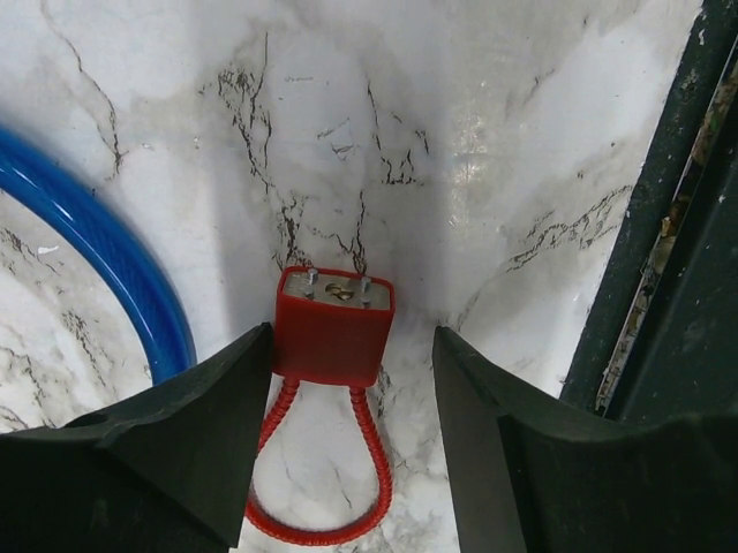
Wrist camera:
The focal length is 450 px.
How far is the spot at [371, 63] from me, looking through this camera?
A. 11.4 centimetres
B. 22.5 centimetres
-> A
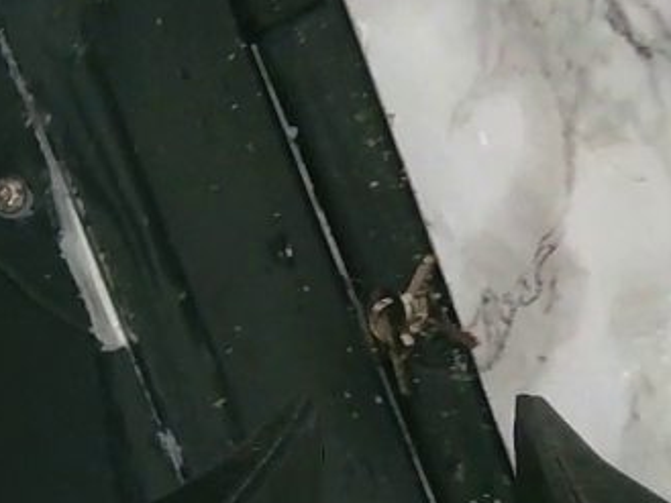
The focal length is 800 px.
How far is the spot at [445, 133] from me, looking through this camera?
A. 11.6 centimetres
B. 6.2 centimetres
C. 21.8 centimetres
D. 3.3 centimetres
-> C
